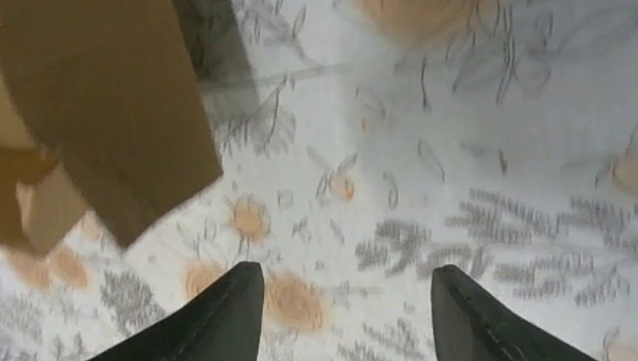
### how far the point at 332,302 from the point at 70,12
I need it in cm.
13.5 cm

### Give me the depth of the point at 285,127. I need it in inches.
8.1 in

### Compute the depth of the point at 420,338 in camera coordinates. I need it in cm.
21.8 cm

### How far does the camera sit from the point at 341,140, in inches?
7.7 in

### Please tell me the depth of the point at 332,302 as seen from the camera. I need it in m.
0.233 m

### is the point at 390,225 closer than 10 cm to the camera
no

